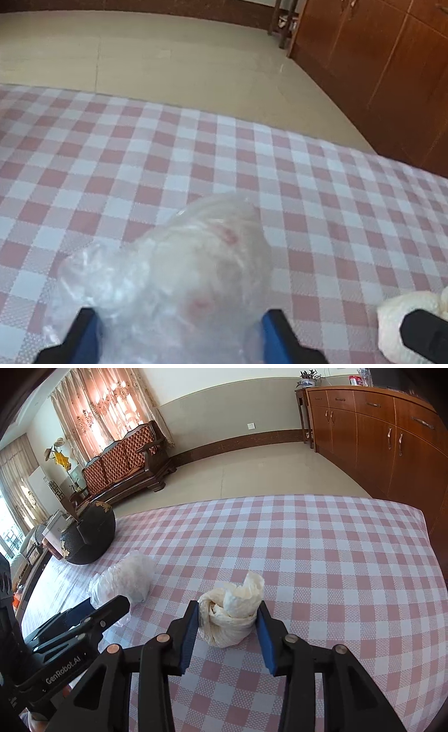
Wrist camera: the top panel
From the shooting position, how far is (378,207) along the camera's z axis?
24.5cm

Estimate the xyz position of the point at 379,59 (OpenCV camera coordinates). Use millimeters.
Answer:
(642, -509, 1297)

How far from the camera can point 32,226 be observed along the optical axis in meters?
0.161

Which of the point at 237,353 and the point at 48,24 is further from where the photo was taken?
the point at 48,24

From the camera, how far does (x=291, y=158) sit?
265mm

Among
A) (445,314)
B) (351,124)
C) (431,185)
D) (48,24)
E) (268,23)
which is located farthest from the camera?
(268,23)

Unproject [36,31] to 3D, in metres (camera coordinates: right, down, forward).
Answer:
(-0.969, -0.849, 1.618)

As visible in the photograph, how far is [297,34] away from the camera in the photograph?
6.260 feet

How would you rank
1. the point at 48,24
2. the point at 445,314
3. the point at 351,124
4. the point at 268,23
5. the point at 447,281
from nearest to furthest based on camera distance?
1. the point at 445,314
2. the point at 447,281
3. the point at 351,124
4. the point at 48,24
5. the point at 268,23

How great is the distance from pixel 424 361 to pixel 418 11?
1342mm

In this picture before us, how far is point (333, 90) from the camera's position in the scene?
1.623m

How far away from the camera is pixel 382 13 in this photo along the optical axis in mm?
1256

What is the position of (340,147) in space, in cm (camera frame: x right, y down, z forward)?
(10.1, -3.1, 29.7)

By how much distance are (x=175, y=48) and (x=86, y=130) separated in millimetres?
1633

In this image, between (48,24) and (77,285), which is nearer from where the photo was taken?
(77,285)

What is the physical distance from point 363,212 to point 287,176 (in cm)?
5.9

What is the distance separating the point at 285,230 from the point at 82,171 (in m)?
0.125

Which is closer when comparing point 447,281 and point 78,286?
point 78,286

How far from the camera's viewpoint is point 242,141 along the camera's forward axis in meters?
0.264

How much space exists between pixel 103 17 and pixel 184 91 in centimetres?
106.2

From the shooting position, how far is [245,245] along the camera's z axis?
12.1 centimetres

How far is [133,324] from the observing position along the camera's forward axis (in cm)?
10.3

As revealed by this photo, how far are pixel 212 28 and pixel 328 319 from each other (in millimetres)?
2242
